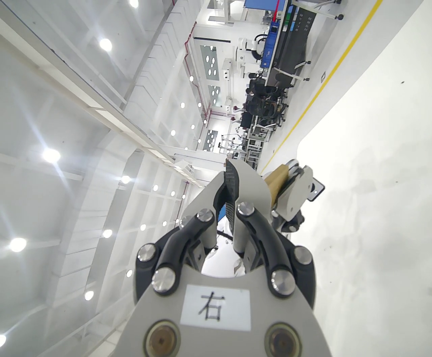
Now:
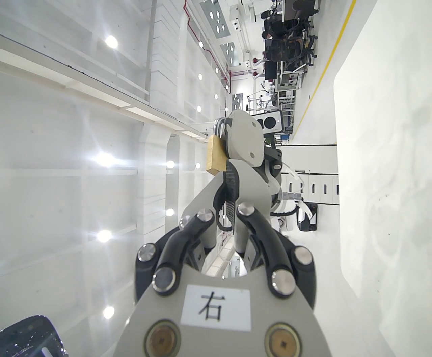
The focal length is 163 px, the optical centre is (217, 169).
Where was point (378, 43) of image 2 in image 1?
[340, 127]
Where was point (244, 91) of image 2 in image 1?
[219, 130]
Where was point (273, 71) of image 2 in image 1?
[248, 121]
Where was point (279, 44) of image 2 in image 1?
[258, 102]
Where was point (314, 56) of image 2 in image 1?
[283, 120]
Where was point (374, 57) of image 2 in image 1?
[335, 137]
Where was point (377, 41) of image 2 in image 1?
[339, 125]
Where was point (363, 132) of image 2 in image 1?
hidden
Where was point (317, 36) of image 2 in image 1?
[288, 105]
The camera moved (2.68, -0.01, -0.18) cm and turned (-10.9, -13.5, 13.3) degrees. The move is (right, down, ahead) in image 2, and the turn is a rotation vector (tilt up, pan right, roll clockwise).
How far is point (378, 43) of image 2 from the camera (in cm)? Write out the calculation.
In image 1: (340, 127)
Lens distortion: too large to triangulate
Depth by eye ≈ 25.3 cm
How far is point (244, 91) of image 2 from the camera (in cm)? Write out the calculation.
In image 1: (219, 130)
Lens distortion: small
With the camera's turn undone = (219, 130) rotated by (10.9, 13.5, -13.3) degrees = (246, 90)
Disparity in x = 246 − 244 = 2 px, too small to triangulate
Depth by eye ≈ 619.5 cm
